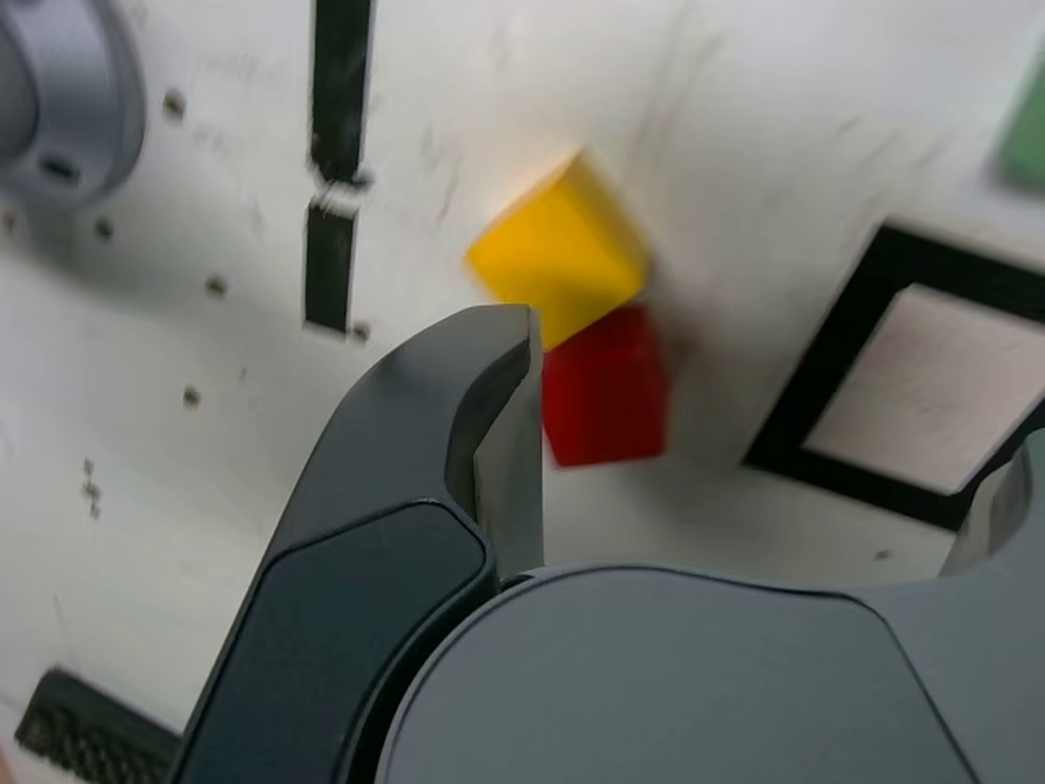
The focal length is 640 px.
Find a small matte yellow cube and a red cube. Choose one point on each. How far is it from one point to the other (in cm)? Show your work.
Small matte yellow cube: at (564, 253), depth ≈ 18.2 cm
Red cube: at (604, 415), depth ≈ 20.2 cm
Offset across the image ≈ 4.9 cm
Depth offset = 20.2 - 18.2 = 2.0 cm
Total distance = √(offset across the image² + depth offset²) = √(4.9² + 2.0²) = 5.3 cm
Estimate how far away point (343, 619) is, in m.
0.064
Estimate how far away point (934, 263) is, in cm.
20.1
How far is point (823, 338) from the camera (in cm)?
22.1
